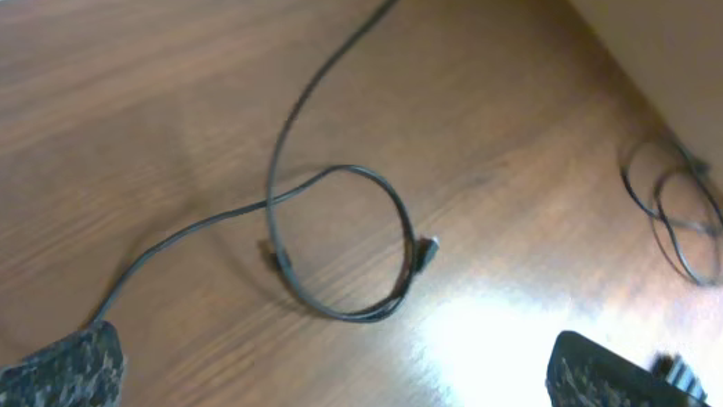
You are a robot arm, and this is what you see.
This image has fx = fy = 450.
The surface at 228,238 lies at roughly 42.3cm from the camera.
Looking through the camera, the surface at 194,355 is about 37.9cm away.
Given the surface at 181,319 and the surface at 96,374, the farther one from the lens is the surface at 181,319.
Comparing the surface at 483,371 and the surface at 528,256, the smaller distance from the camera belongs to the surface at 483,371.
The range from the camera to the surface at 123,334 is 36.3cm.
Taking depth into account, the surface at 181,319 and the surface at 194,355 are 3.2cm apart.
